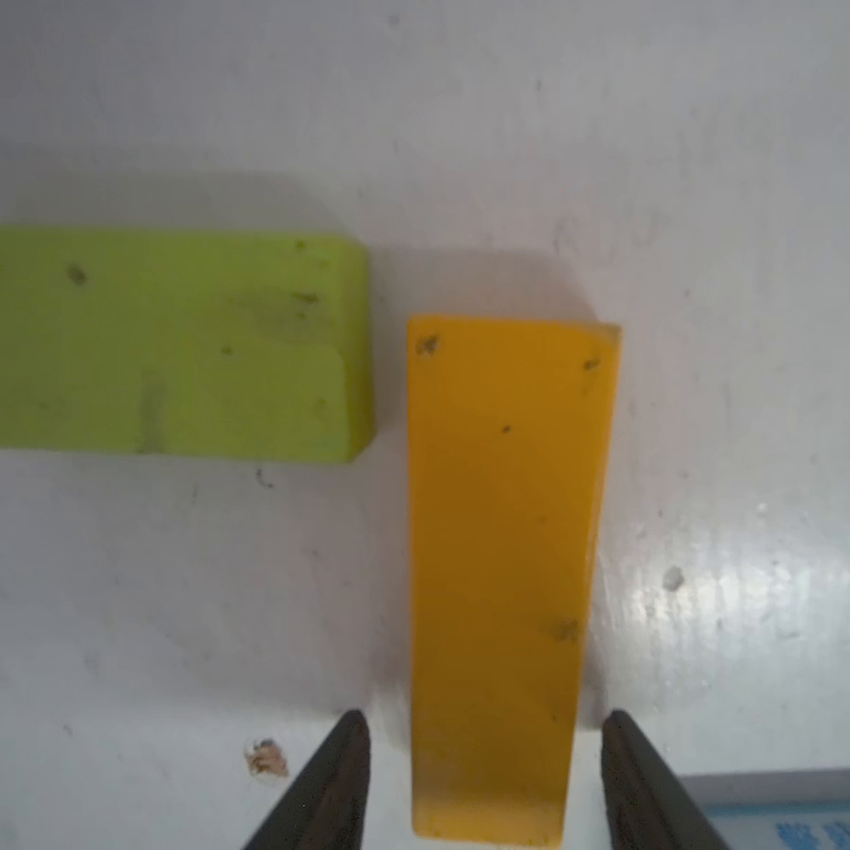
Self-check: in my camera frame, up or down to aim at the amber block at (510,552)?
To point right at the amber block at (510,552), the image-frame shift for the gripper is up.
Relative to the gripper, how far over to the left or right is the amber block at (510,552)?
Relative to the jaws, the side-to-side position of the amber block at (510,552) is 7 mm to the right.
Move the end effector until it points at the lime block at (142,339) — how far in each direction, sideways and vertical?
Pointing the fingers straight at the lime block at (142,339) calls for a shift of 45 mm to the left and 72 mm up.
